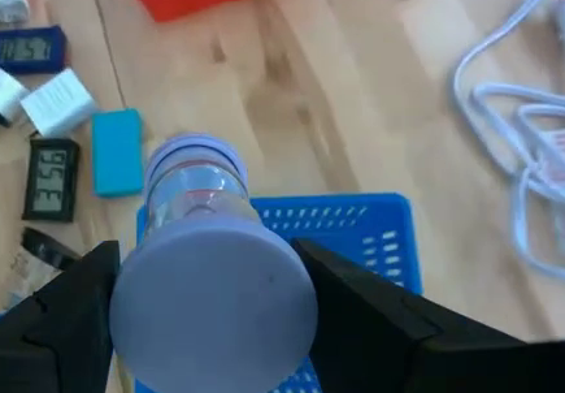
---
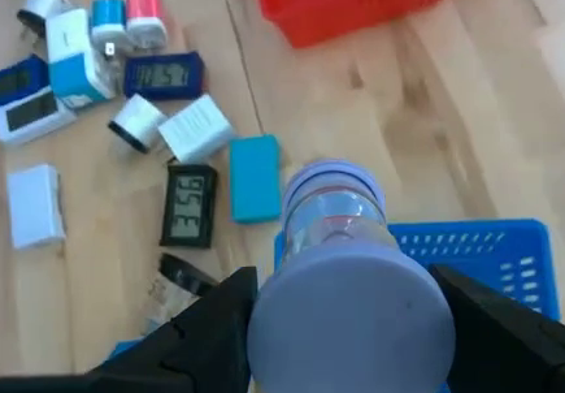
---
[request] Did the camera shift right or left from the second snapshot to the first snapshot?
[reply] right
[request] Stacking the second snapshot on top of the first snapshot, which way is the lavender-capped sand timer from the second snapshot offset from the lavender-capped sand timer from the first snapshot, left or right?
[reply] right
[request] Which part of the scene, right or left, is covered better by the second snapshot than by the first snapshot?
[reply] left
